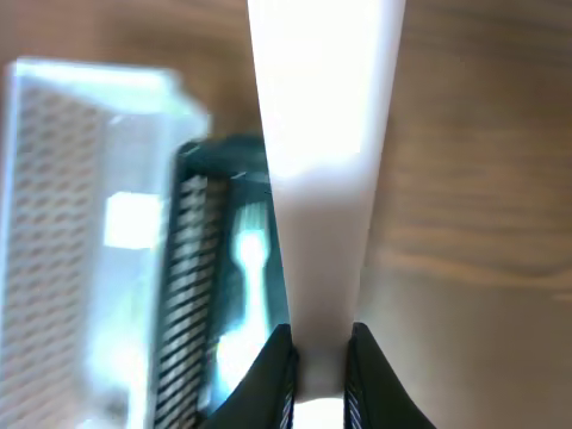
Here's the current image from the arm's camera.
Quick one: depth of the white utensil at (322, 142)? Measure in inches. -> The depth is 2.5 inches.
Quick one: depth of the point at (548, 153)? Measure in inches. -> The depth is 11.7 inches.
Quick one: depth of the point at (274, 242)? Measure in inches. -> The depth is 13.4 inches.
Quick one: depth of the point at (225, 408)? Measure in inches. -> The depth is 2.5 inches.
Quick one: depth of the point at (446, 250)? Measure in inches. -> The depth is 12.5 inches.
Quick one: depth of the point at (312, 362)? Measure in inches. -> The depth is 3.4 inches.
